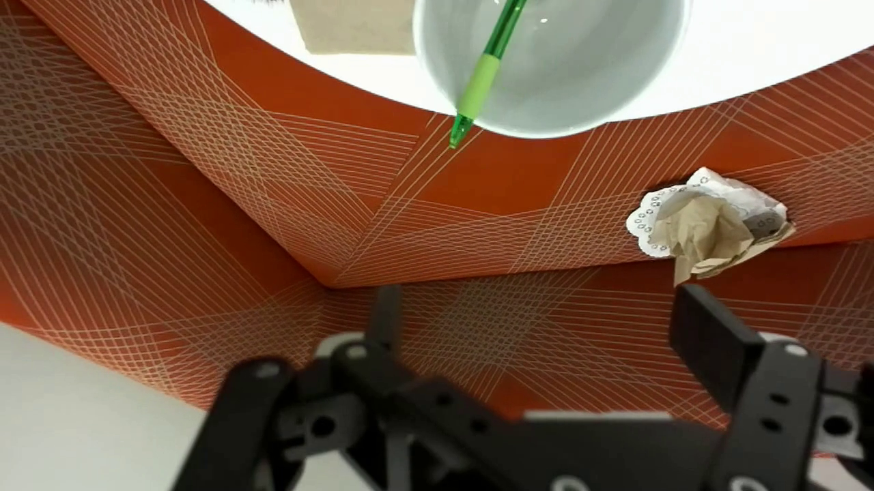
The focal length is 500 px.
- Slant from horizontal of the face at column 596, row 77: 83 deg
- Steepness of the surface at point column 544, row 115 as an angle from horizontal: 89 deg
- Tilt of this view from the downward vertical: 56 deg
